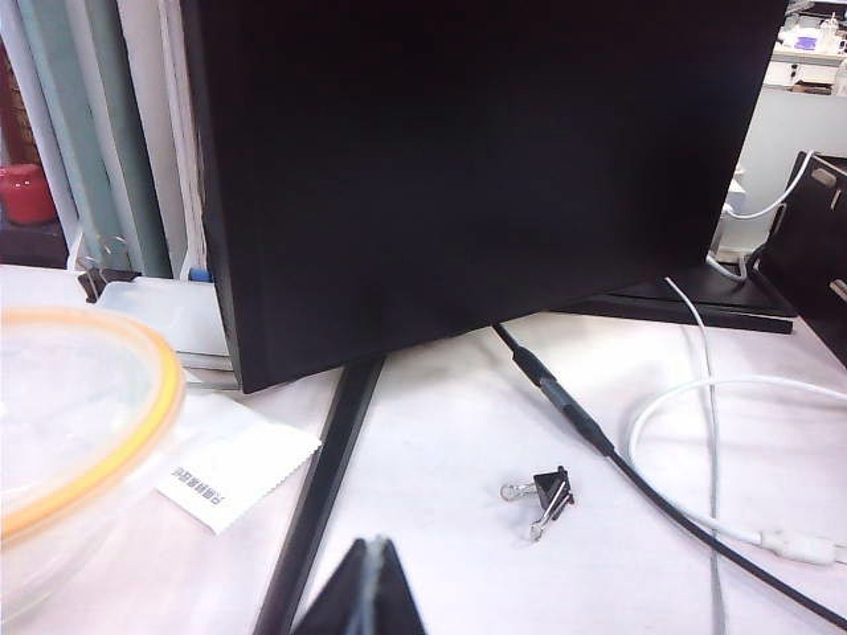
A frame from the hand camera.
left/right distance from the fingertips to the binder clip at x=540, y=487
(in centimeters)
It's 6.0 cm to the right.
From the fingertips, how far forward (along the gripper axis) is the binder clip at x=540, y=487? (in centimeters)
Around 15.6 cm forward.
